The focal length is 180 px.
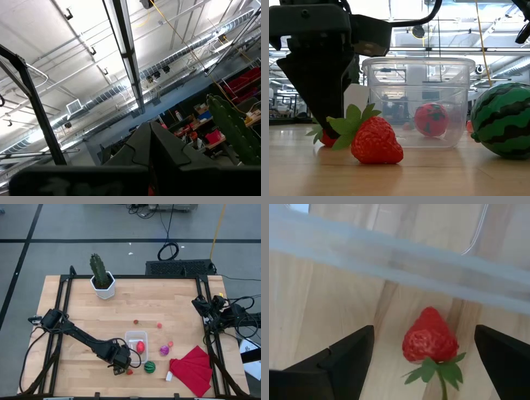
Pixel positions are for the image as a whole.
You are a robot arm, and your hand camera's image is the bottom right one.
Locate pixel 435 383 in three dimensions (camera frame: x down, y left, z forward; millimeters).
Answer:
(57, -25, 121)

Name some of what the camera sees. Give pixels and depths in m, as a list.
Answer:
- small red strawberry [429, 341]: 0.095 m

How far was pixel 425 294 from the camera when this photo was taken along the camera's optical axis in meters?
0.115

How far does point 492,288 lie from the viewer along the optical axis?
0.368 feet

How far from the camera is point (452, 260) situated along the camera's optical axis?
112 mm

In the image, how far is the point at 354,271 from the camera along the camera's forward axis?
0.381 feet

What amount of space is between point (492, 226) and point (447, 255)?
0.111 feet

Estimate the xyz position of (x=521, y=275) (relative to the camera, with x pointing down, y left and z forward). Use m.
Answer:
(-0.017, -0.080, 0.110)

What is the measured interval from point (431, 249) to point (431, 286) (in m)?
0.024

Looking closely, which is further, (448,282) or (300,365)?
(448,282)

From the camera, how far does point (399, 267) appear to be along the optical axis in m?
0.114

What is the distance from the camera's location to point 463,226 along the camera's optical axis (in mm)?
109

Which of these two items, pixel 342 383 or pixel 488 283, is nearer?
pixel 342 383

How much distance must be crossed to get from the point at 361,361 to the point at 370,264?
2.37 inches

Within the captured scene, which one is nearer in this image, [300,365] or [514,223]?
[300,365]

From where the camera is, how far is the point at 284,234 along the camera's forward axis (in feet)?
0.382

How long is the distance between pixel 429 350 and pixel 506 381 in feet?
0.126

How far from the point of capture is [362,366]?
8.8 cm
